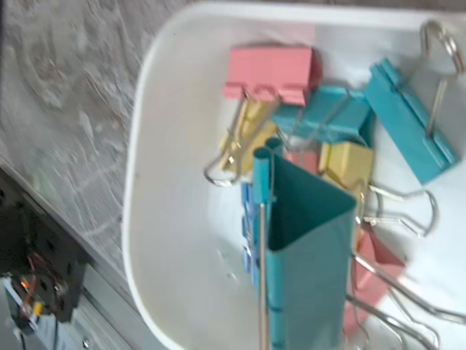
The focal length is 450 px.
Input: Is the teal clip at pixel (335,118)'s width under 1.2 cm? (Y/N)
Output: N.
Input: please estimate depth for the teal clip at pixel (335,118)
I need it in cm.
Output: Approximately 22.0 cm.
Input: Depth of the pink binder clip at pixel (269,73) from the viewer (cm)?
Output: It's roughly 23.7 cm from the lens.
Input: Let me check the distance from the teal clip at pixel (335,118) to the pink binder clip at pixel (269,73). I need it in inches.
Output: I'd say 1.7 in.
